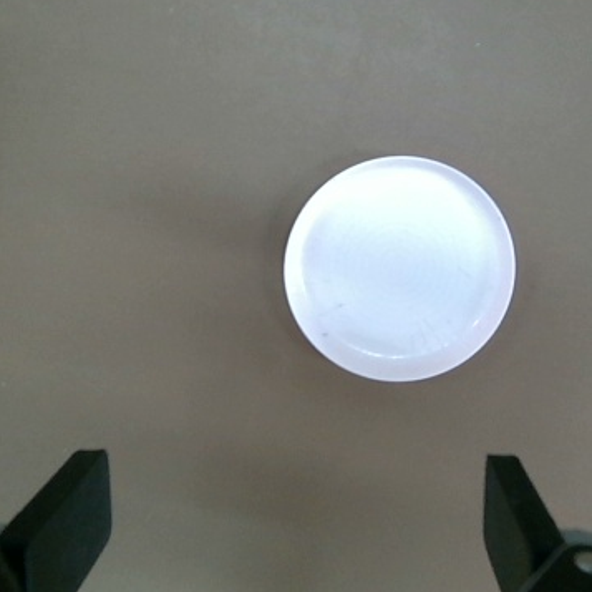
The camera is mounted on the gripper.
Ignoring sideways offset, the white plate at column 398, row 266 is ahead of the fingertips along the approach axis by 36.8 cm.
The left/right displacement of the white plate relative to the tool tip is 5.8 cm right.
